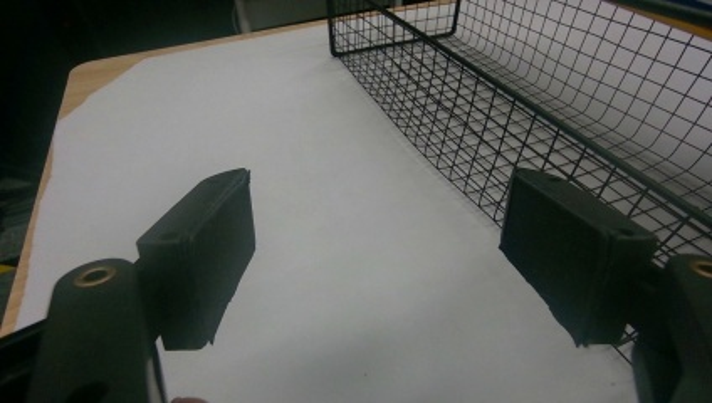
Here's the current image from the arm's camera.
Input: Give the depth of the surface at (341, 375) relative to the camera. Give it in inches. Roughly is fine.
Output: 6 in, roughly.
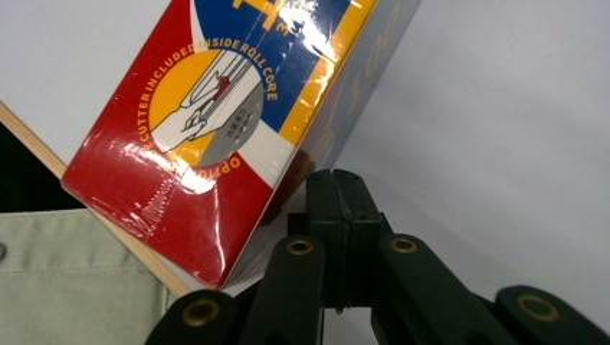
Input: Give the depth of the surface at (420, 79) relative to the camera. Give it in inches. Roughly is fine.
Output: 7 in, roughly.
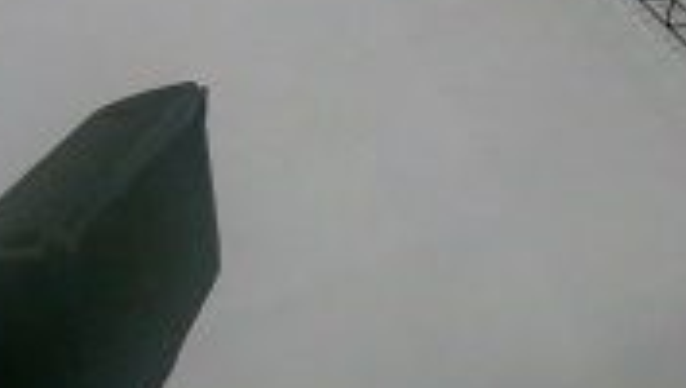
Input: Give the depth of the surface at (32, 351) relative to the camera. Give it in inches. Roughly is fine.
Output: 3 in, roughly.
